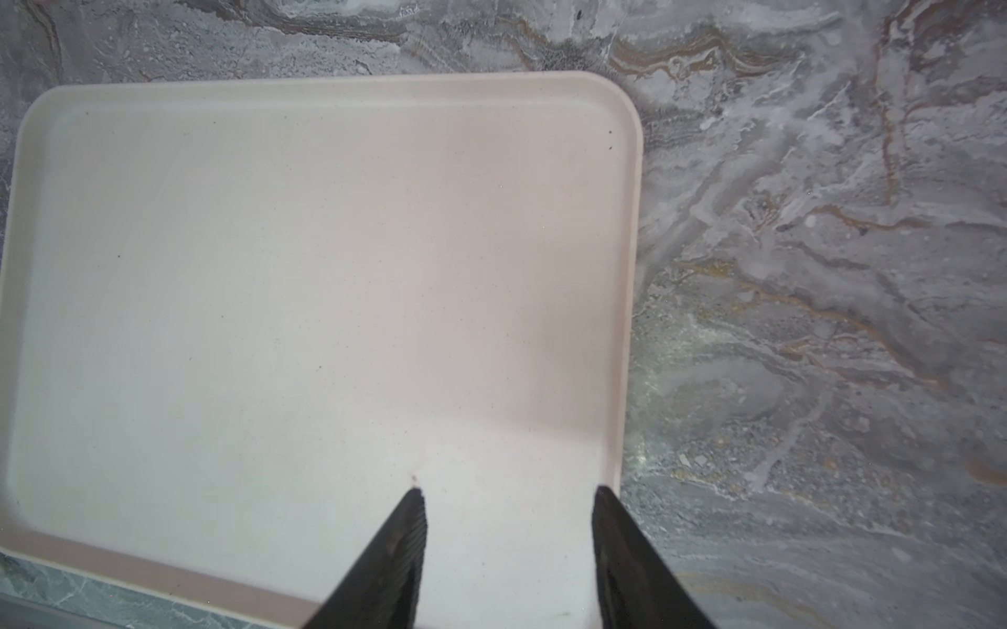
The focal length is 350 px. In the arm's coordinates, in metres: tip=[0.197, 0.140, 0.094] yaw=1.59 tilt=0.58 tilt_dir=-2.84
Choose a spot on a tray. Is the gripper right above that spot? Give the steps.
Tray: at (273, 273)
Going straight down, the gripper lands at: (532, 430)
Offset right in the image ≈ -0.148 m
Offset up in the image ≈ 0.079 m
Image right, in the arm's axes = (cos(yaw), sin(yaw)) = (cos(1.59), sin(1.59)) = (-0.019, 1.000)
Image up, in the arm's axes = (-sin(yaw), cos(yaw)) = (-1.000, -0.019)
Move = offset right × image right + offset up × image up = -0.148 × (-0.019, 1.000) + 0.079 × (-1.000, -0.019) = (-0.076, -0.150) m
New position = tip + move = (0.197, 0.140) + (-0.076, -0.150) = (0.121, -0.010) m
Distance to move = √((-0.076)² + (-0.150)²) = 0.168 m
Lined up (within 0.02 m)? 0.168 ≥ 0.02, so no
